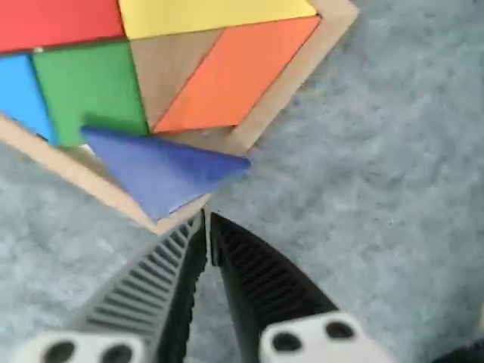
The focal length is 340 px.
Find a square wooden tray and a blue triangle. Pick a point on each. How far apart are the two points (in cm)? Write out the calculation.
Square wooden tray: pixel (291, 75), depth ≈ 12.6 cm
Blue triangle: pixel (163, 170), depth ≈ 12.7 cm
Difference across the image ≈ 5.8 cm
Depth difference = 12.7 − 12.6 = 0.1 cm
Straight-line distance = √(difference across the image² + depth difference²) = √(5.8² + 0.1²) = 5.8 cm
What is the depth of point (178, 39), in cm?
12.0
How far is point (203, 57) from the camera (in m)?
0.123
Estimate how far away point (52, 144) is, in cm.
13.6
